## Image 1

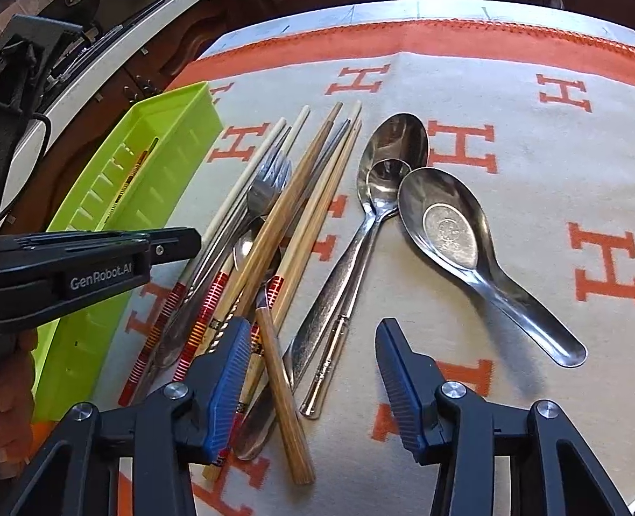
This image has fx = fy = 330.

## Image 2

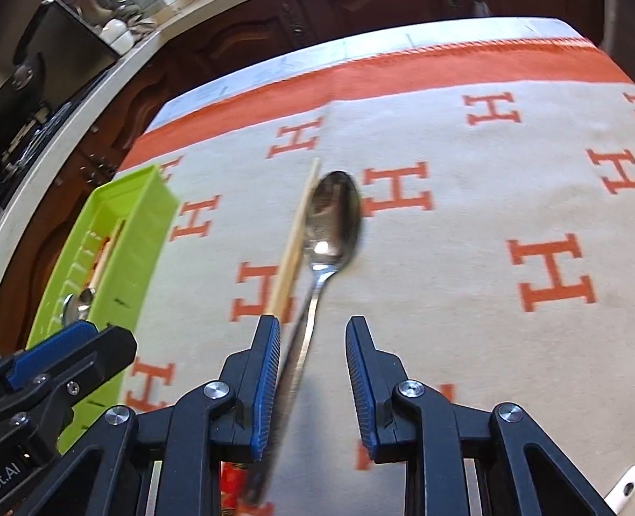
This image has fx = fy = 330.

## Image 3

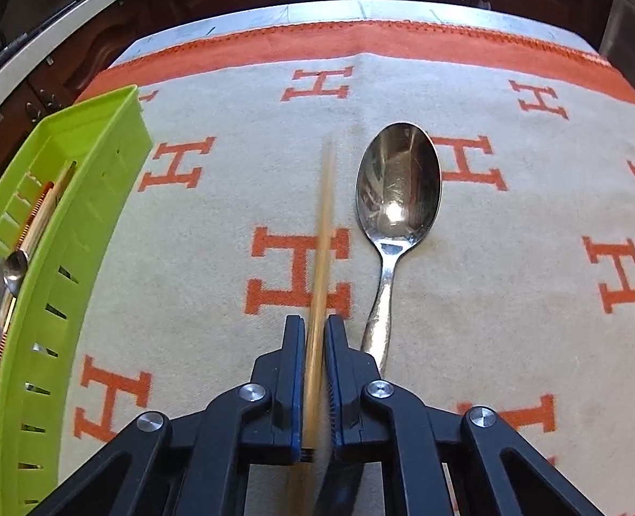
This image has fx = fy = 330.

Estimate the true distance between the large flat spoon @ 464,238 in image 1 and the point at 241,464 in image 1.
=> Around 15.6 cm
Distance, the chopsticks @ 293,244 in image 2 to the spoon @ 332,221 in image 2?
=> Around 3.6 cm
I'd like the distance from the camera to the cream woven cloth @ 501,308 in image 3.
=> Around 12.6 cm
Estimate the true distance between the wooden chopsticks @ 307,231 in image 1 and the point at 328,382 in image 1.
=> Around 8.3 cm
